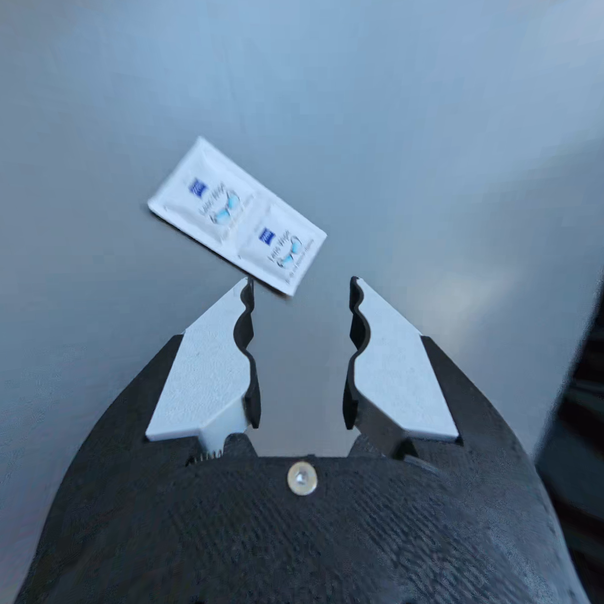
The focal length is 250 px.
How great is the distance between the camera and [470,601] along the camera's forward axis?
37 millimetres

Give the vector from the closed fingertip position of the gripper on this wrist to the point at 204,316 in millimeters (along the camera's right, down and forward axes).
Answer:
(-38, 20, -53)

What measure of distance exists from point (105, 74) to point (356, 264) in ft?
0.607

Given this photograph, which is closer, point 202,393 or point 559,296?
point 202,393

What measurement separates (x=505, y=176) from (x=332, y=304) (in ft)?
0.755

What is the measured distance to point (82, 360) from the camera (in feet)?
0.441

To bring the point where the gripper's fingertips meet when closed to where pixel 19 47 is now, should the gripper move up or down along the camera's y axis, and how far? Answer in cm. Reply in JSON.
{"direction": "up", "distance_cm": 11.2}

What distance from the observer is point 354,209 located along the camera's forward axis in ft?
0.633

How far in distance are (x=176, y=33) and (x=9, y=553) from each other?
29.2cm

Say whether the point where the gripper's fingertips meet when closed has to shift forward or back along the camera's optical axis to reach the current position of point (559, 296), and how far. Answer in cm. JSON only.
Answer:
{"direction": "forward", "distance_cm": 13.4}

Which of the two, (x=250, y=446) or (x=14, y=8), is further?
(x=14, y=8)

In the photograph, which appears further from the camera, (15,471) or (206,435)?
(15,471)

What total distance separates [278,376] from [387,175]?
0.176 m

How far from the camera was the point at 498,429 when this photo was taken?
0.062 meters

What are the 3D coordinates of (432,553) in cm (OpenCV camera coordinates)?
(2.1, 4.1, 4.1)

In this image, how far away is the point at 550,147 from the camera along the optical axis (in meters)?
0.277

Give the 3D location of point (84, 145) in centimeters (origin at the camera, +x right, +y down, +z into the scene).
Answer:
(-11.6, -8.3, 13.5)

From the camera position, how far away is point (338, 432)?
0.190 meters

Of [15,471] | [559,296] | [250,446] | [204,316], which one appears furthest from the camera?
[559,296]

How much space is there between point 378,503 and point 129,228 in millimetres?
166

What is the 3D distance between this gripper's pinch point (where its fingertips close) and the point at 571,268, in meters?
0.346

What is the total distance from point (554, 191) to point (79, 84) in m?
0.424

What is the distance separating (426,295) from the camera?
219mm

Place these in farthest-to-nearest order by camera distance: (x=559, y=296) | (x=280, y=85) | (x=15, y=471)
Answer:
1. (x=559, y=296)
2. (x=280, y=85)
3. (x=15, y=471)

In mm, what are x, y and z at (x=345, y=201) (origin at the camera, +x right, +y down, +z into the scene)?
(32, -76, 190)

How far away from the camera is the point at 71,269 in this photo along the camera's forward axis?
13.3 centimetres

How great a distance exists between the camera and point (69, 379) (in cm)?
13.2
